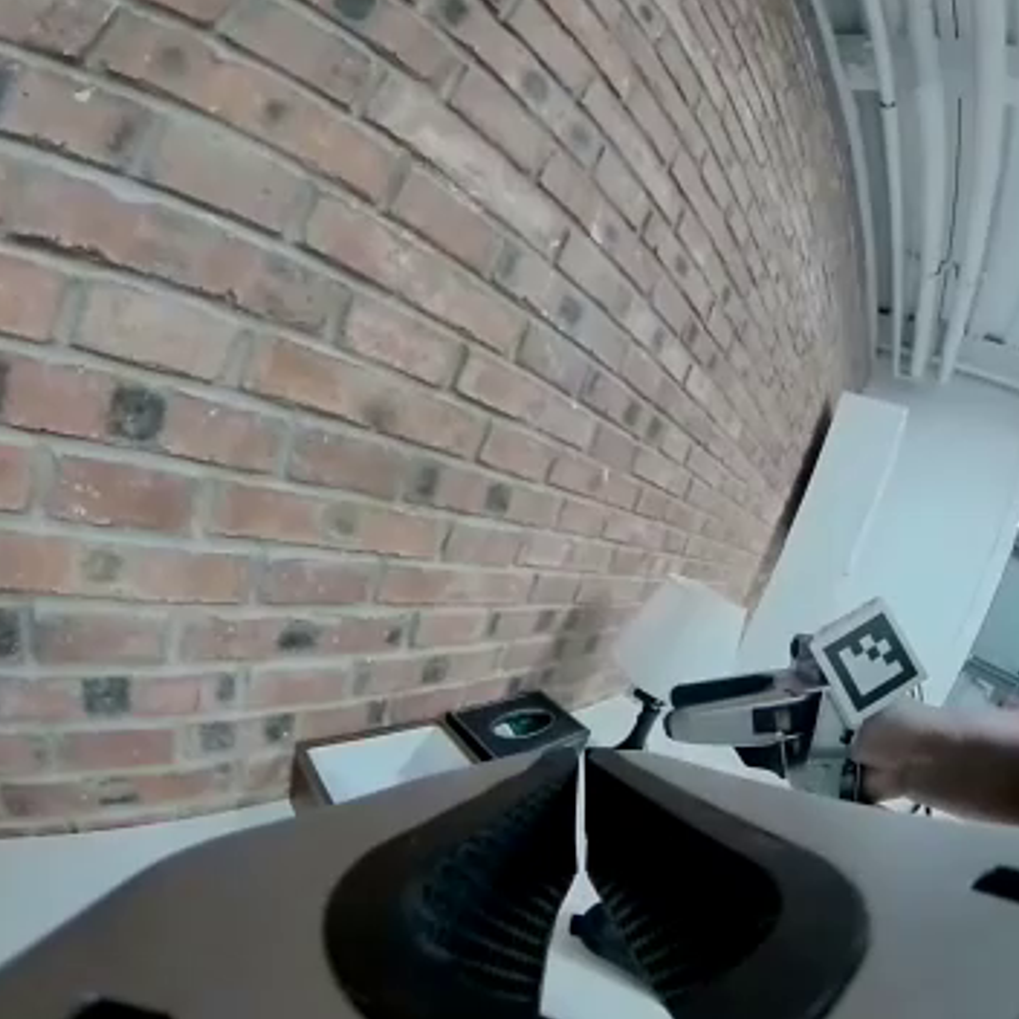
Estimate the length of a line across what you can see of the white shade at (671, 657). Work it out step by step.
Actual span ≈ 20.2 cm
Opposite edges: (643, 691), (723, 596)
Span in the image = √((723 - 643)² + (691 - 596)²) = 124 px
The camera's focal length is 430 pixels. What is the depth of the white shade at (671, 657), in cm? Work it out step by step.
Distance from the camera = focal length × actual span / span in the image = 430 × 20.2 / 124 = 70.0 cm
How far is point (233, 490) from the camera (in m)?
0.296
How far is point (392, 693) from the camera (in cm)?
49.8
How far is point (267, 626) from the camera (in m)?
0.353
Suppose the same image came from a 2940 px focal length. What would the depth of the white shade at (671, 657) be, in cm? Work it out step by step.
Distance from the camera = focal length × actual span / span in the image = 2940 × 20.2 / 124 = 478.9 cm
